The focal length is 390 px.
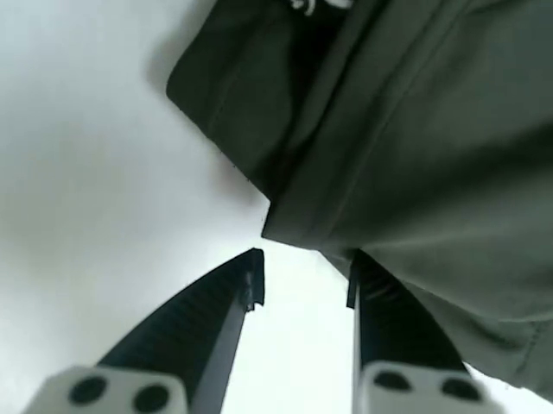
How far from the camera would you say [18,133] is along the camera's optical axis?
12.9cm

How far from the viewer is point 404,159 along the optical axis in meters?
0.12

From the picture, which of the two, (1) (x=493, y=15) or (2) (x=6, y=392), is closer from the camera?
(1) (x=493, y=15)

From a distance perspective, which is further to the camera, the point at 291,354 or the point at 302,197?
the point at 291,354

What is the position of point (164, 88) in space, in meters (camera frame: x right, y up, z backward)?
(-0.040, 0.039, -0.128)

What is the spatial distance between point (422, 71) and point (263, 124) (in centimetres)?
5.2

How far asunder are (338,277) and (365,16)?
9.1 cm

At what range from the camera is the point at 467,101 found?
0.12 meters

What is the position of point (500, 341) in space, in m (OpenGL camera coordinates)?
(0.082, -0.051, -0.150)

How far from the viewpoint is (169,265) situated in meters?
0.15

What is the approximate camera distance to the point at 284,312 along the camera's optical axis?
0.507 feet

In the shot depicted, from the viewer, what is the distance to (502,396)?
6.72 inches

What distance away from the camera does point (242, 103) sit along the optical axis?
12.6cm

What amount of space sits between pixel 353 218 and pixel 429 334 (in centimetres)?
4.6

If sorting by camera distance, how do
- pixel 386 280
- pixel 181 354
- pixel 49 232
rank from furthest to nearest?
pixel 49 232
pixel 386 280
pixel 181 354

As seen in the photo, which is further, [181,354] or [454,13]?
[454,13]

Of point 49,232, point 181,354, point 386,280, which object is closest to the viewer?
point 181,354

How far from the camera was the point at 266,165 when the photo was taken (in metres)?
0.13

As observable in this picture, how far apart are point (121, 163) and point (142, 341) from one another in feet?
0.23

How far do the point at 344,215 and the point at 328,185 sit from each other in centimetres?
1.2

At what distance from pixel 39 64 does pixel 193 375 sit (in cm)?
10.9

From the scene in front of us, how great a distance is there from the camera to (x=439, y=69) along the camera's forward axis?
12.1cm

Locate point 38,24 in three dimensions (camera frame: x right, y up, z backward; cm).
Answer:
(-7.6, 5.7, -12.0)
